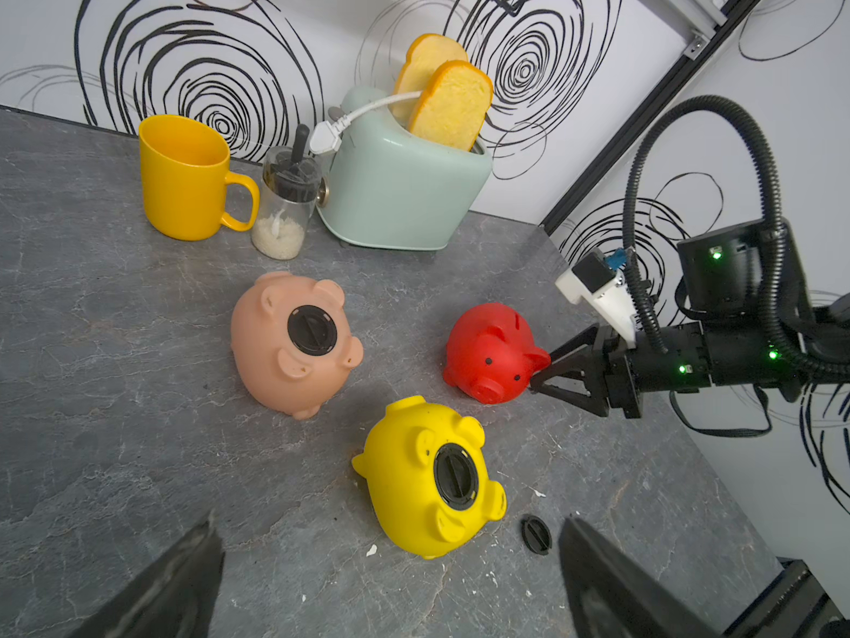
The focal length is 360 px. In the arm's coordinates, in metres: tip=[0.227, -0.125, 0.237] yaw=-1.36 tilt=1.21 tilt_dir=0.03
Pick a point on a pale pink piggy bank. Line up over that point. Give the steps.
Pale pink piggy bank: at (296, 348)
Where the gripper would land: (251, 613)
Gap right in the picture ≈ -0.014 m (measured in the arm's xy plane; from this camera angle, the point appears right of the landing spot)
Gap up in the picture ≈ 0.152 m
Picture right, in the arm's axes = (cos(yaw), sin(yaw)) = (cos(-1.36), sin(-1.36)) = (0.209, -0.978)
Picture up, in the arm's axes = (-sin(yaw), cos(yaw)) = (0.978, 0.209)
Move = gap right × picture right + gap up × picture up = -0.014 × (0.209, -0.978) + 0.152 × (0.978, 0.209) = (0.146, 0.045) m
Goal = tip + move = (0.227, -0.125) + (0.146, 0.045) = (0.373, -0.080) m
Length of the move = √(0.146² + 0.045²) = 0.153 m
Already lined up (within 0.02 m)? 0.153 ≥ 0.02, so no
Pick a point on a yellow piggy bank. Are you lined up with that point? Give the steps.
Yellow piggy bank: at (437, 497)
Where the gripper would land: (251, 613)
Gap right in the picture ≈ 0.104 m
Gap up in the picture ≈ 0.061 m
Picture right, in the arm's axes = (cos(yaw), sin(yaw)) = (cos(-1.36), sin(-1.36)) = (0.209, -0.978)
Picture up, in the arm's axes = (-sin(yaw), cos(yaw)) = (0.978, 0.209)
Move = gap right × picture right + gap up × picture up = 0.104 × (0.209, -0.978) + 0.061 × (0.978, 0.209) = (0.081, -0.089) m
Goal = tip + move = (0.227, -0.125) + (0.081, -0.089) = (0.308, -0.214) m
Length of the move = √(0.081² + (-0.089)²) = 0.120 m
Lined up (within 0.02 m)? 0.120 ≥ 0.02, so no
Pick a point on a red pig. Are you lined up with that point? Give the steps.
Red pig: at (495, 357)
Where the gripper would land: (251, 613)
Gap right in the picture ≈ 0.207 m
Gap up in the picture ≈ 0.221 m
Picture right, in the arm's axes = (cos(yaw), sin(yaw)) = (cos(-1.36), sin(-1.36)) = (0.209, -0.978)
Picture up, in the arm's axes = (-sin(yaw), cos(yaw)) = (0.978, 0.209)
Move = gap right × picture right + gap up × picture up = 0.207 × (0.209, -0.978) + 0.221 × (0.978, 0.209) = (0.259, -0.156) m
Goal = tip + move = (0.227, -0.125) + (0.259, -0.156) = (0.486, -0.281) m
Length of the move = √(0.259² + (-0.156)²) = 0.302 m
Lined up (within 0.02 m)? 0.302 ≥ 0.02, so no
